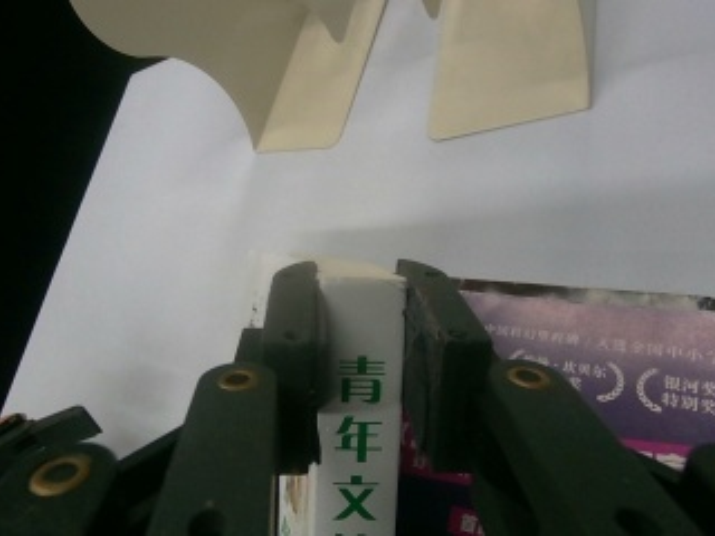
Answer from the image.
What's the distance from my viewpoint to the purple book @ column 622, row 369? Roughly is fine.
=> 18 cm
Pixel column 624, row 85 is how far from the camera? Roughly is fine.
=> 23 cm
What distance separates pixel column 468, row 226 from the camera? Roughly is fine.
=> 25 cm
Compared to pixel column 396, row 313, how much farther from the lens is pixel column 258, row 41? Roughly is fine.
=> 28 cm
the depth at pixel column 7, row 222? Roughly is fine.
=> 111 cm
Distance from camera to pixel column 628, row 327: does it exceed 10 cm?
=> yes
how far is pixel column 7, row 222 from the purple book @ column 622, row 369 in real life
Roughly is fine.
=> 134 cm
